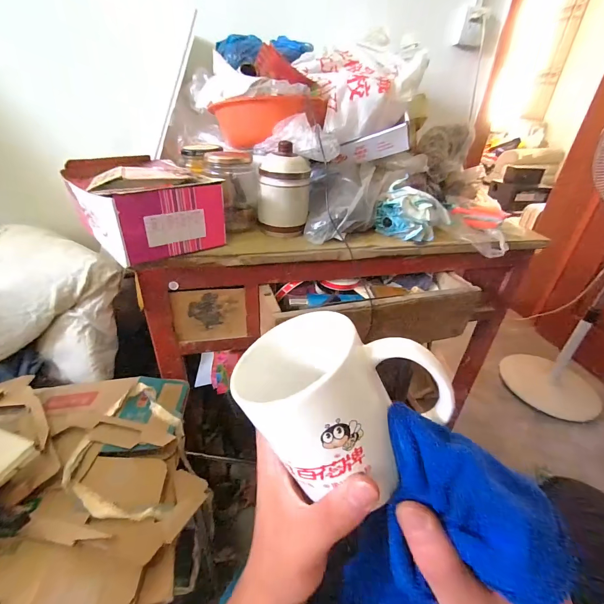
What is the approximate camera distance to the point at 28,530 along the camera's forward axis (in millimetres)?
368

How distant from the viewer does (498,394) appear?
1457 mm

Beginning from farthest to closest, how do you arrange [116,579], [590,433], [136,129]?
[590,433], [136,129], [116,579]

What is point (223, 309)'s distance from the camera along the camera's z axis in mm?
603

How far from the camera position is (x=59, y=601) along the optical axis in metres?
0.32

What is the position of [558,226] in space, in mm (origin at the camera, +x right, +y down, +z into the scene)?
(1336, -394, 1668)

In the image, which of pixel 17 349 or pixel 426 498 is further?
pixel 17 349

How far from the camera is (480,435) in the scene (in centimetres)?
151.2

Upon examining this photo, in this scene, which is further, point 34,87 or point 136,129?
point 136,129

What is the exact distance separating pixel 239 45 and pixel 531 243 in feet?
2.41

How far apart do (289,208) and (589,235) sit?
1622 mm

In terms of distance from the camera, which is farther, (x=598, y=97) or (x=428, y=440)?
(x=598, y=97)

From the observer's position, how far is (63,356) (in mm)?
702

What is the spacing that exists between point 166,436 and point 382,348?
456mm

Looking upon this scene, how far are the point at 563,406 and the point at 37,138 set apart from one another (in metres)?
2.22

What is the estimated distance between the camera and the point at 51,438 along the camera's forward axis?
468 millimetres

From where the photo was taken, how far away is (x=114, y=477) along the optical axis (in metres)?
0.51

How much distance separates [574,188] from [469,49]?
1042 millimetres

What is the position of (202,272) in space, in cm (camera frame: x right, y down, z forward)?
(-17.2, -5.2, 55.2)

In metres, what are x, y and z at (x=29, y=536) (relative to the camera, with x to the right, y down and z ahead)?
(-0.306, 0.264, 0.361)

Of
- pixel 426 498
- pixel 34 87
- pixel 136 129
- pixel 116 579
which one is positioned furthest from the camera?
pixel 136 129

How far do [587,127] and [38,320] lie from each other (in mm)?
2158

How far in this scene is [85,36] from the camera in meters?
0.96
